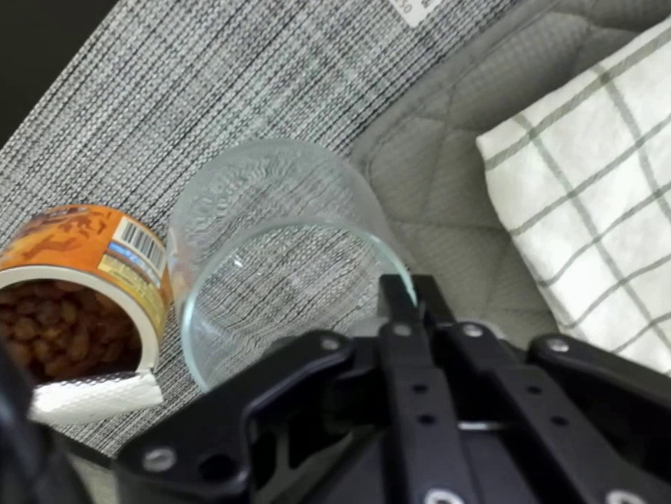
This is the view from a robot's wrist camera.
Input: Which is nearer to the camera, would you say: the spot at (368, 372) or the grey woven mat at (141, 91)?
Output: the spot at (368, 372)
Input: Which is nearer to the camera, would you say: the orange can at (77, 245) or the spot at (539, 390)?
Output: the spot at (539, 390)
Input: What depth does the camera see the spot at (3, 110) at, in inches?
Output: 8.9 in
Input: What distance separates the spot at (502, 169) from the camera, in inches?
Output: 9.4 in
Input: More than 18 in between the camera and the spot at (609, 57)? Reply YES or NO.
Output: NO
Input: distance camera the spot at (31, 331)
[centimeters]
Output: 23.7 cm
